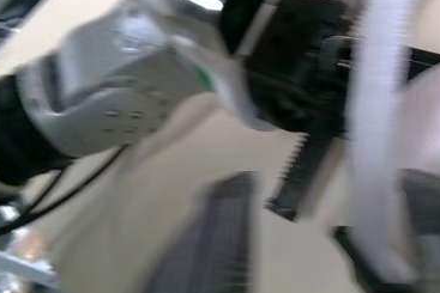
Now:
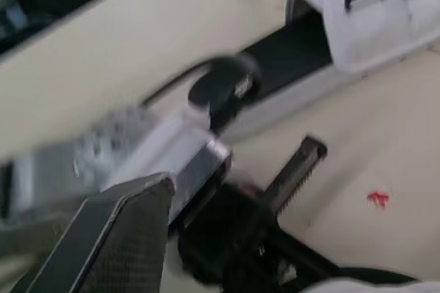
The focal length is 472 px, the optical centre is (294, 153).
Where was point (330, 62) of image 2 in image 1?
out of view
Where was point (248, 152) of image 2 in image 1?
hidden
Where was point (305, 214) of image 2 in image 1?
hidden
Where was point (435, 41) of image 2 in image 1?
out of view
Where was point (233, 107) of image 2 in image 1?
out of view
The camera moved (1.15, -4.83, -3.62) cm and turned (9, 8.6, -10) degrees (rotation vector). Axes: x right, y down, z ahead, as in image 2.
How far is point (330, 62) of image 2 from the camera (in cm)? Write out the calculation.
Match in image 1: out of view, so can't triangulate
Depth by eye ≈ 35.4 cm
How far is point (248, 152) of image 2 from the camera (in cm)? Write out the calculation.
Match in image 1: hidden, so can't triangulate
Depth by eye ≈ 34.4 cm
